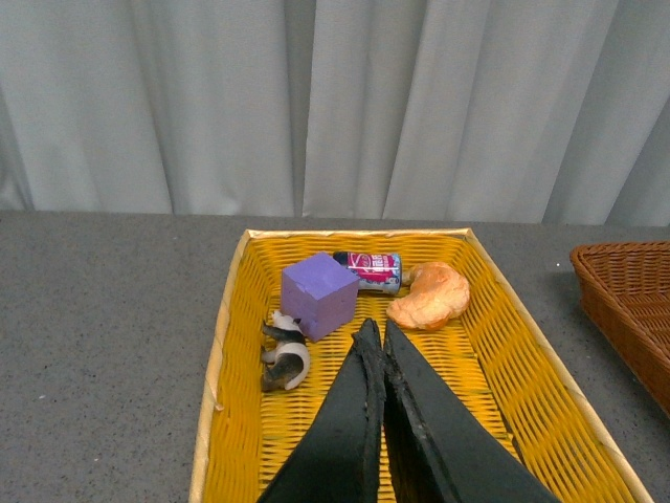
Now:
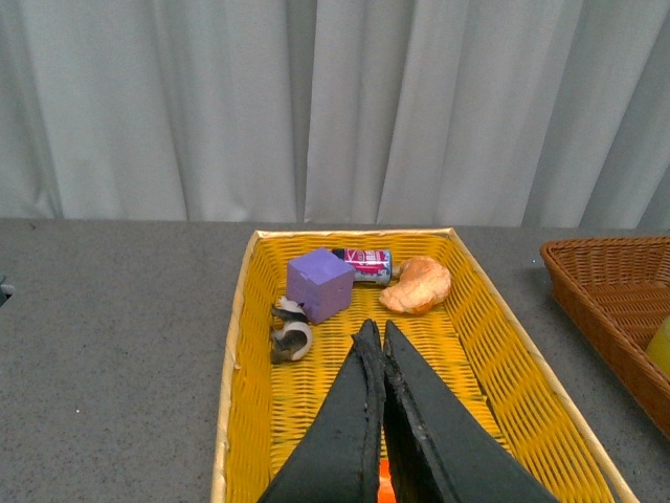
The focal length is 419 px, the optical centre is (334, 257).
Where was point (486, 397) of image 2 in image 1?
[512, 436]
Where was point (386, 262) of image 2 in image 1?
[395, 269]
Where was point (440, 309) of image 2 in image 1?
[456, 323]
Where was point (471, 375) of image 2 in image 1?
[494, 407]
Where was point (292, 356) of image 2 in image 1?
[286, 386]
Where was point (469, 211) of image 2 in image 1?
[485, 205]
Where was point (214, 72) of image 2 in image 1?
[199, 45]
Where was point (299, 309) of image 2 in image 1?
[295, 326]
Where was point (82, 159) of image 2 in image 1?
[51, 144]
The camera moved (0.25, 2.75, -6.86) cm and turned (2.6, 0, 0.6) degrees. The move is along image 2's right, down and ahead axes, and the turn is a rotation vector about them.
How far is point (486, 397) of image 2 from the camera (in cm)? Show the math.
Match in image 1: (512, 436)
Lens distortion: small
Without the rotation = (512, 436) rotated by (-2.6, 0, -0.6) degrees = (518, 457)
Shift in y = 457 - 397 = 60 px
Pixels from centre = 457 - 257 = 200 px
Depth = (focal length * move down - pixels from centre * move ahead) / shift = (419 * 2.75 - 200 * (-6.86)) / 60 = (1152.25 - (-1372)) / 60 = 2524.25 / 60 = 42.1 cm
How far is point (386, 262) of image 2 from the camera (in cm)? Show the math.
Match in image 1: (395, 269)
Lens distortion: small
Without the rotation = (395, 269) rotated by (-2.6, 0, -0.6) degrees = (395, 287)
Shift in y = 287 - 262 = 25 px
Pixels from centre = 287 - 257 = 30 px
Depth = (focal length * move down - pixels from centre * move ahead) / shift = (419 * 2.75 - 30 * (-6.86)) / 25 = (1152.25 - (-205.8)) / 25 = 1358.05 / 25 = 54.3 cm
